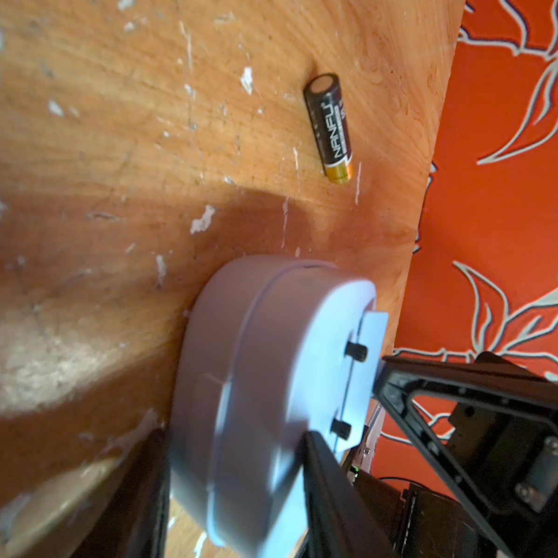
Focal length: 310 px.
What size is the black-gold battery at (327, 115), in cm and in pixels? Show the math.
True size ≈ 4.9 cm
Edge pixels: (319, 76), (341, 183)
Size in pixels = √((341 - 319)² + (183 - 76)²) = 109 px
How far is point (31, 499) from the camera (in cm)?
6.8
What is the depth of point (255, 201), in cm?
11.6
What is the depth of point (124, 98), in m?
0.07
